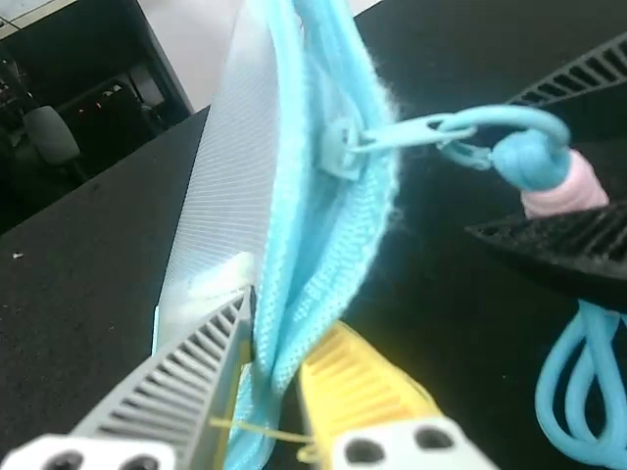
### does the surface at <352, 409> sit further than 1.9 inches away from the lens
Yes

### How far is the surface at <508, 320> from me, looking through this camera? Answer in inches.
Approx. 9.1 inches

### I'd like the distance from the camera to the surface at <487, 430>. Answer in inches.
Approx. 7.9 inches

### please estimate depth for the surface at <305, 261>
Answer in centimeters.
Approx. 12.1 centimeters

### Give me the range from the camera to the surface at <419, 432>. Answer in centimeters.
Approx. 7.9 centimeters

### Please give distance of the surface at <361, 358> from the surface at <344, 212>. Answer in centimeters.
Approx. 4.0 centimeters

